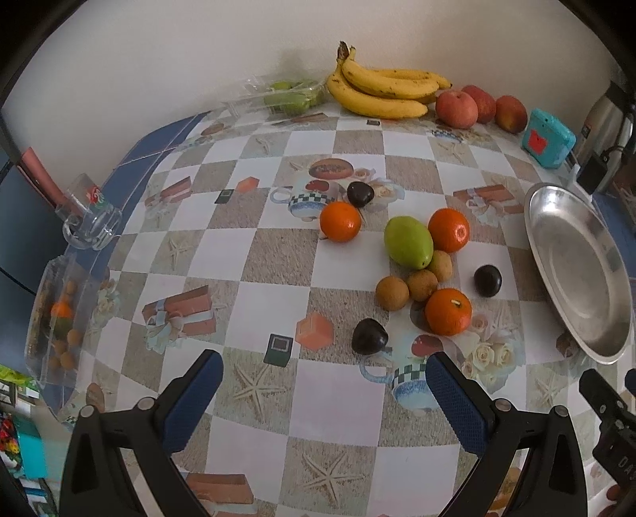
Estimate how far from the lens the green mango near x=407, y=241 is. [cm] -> 17.7 centimetres
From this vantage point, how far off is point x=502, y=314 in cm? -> 17.2 centimetres
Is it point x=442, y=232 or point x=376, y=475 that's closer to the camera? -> Point x=376, y=475
